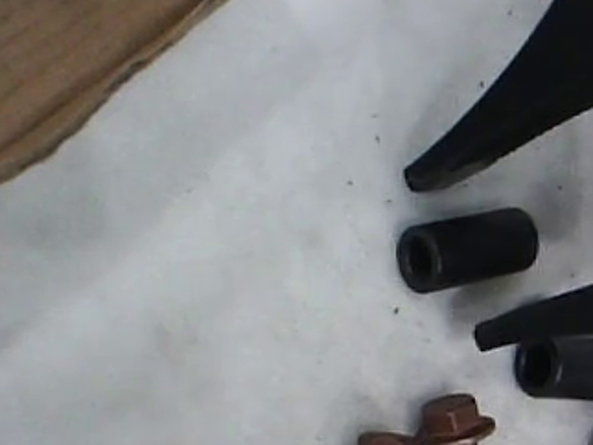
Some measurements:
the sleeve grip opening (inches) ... 0.7
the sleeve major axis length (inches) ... 1.5
